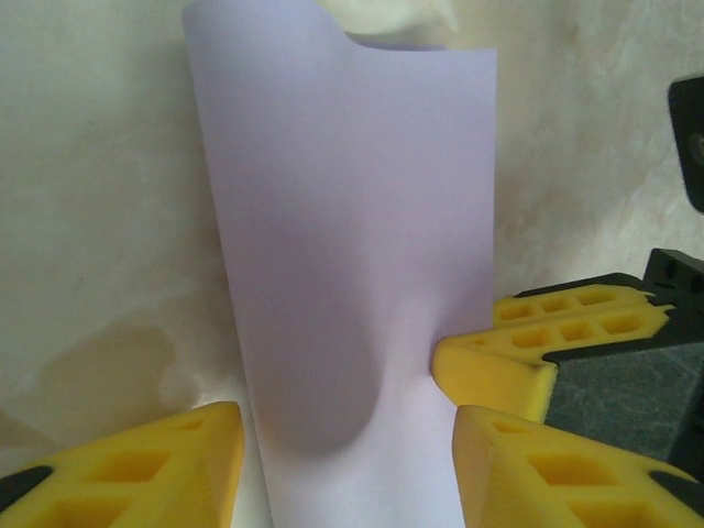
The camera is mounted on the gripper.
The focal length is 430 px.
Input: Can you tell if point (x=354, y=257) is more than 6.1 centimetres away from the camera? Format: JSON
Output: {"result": true}
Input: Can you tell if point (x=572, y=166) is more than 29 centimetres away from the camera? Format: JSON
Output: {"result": false}
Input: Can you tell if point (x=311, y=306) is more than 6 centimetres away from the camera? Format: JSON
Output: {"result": true}
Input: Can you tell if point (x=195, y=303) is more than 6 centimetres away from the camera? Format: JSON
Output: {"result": true}
